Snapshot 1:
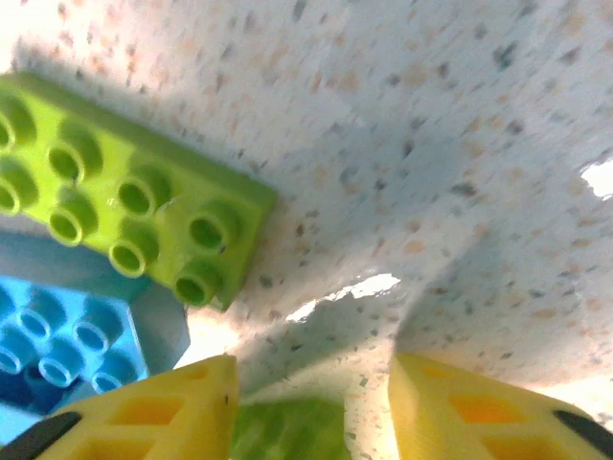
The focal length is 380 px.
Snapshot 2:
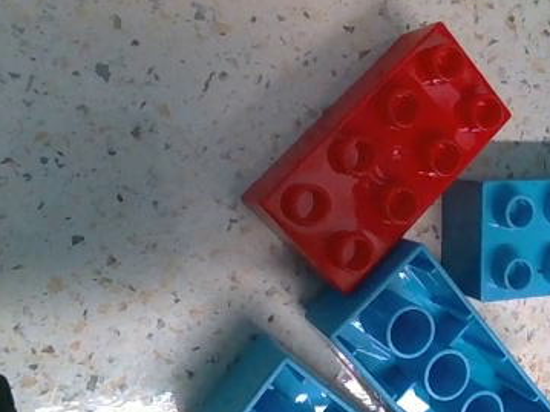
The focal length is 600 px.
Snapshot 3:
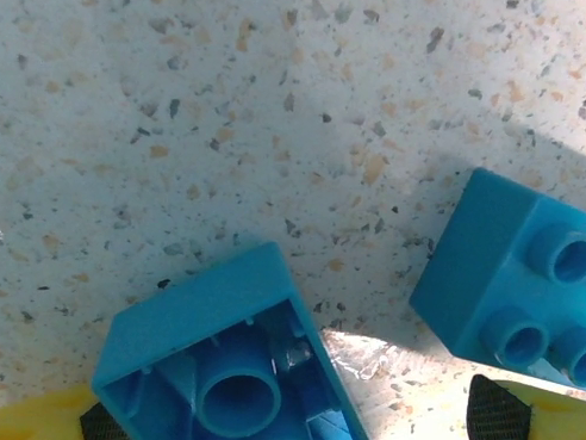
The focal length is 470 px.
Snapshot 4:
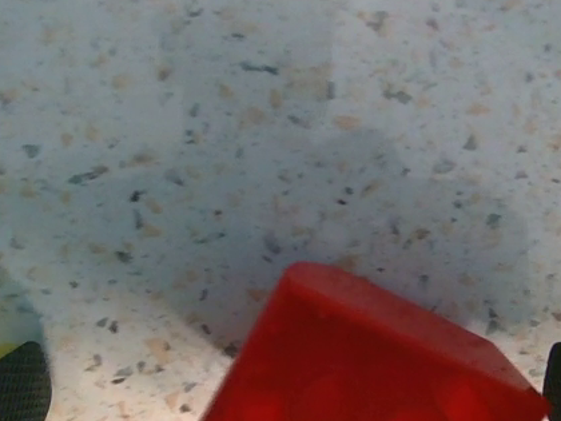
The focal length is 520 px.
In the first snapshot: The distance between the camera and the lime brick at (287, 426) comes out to 0.11 m.
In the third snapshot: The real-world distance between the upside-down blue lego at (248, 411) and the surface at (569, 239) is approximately 0.06 m.
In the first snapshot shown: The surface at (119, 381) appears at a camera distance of 0.09 m.
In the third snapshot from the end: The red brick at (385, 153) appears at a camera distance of 0.14 m.
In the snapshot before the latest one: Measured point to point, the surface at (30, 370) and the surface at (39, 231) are 0.03 m apart.
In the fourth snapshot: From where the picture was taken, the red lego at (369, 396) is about 0.08 m away.
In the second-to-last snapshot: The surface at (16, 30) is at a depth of 0.07 m.
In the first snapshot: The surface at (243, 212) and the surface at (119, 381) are 0.05 m apart.
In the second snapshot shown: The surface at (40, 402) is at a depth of 0.14 m.
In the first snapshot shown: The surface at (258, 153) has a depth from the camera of 0.08 m.
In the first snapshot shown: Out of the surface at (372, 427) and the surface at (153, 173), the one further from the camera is the surface at (372, 427).
